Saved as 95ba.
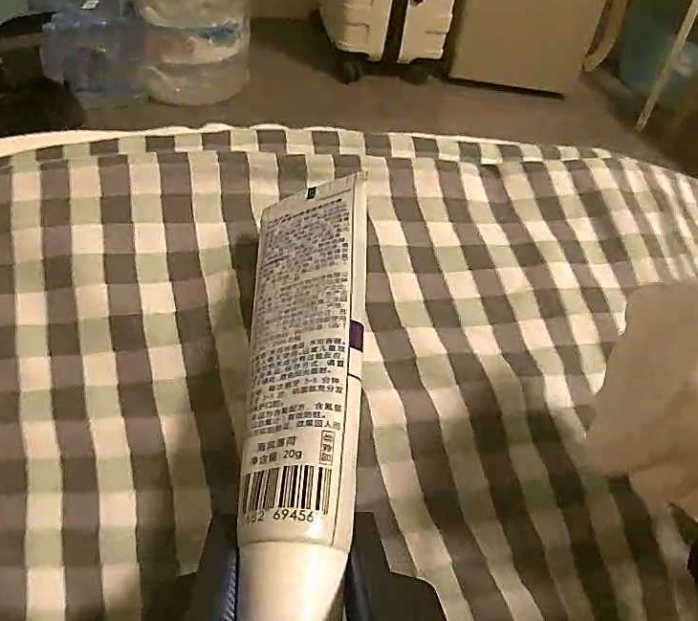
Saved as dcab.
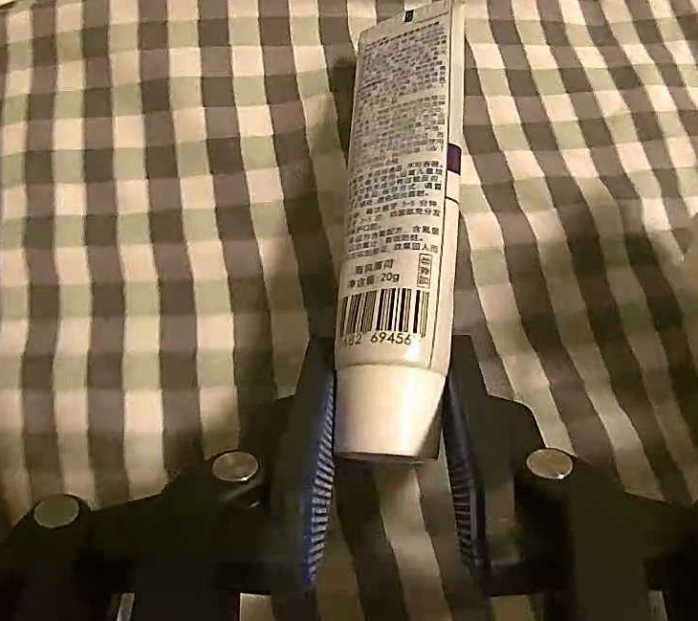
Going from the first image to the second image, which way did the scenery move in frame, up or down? up
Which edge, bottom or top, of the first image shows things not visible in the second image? top
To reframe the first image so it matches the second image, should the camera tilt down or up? down
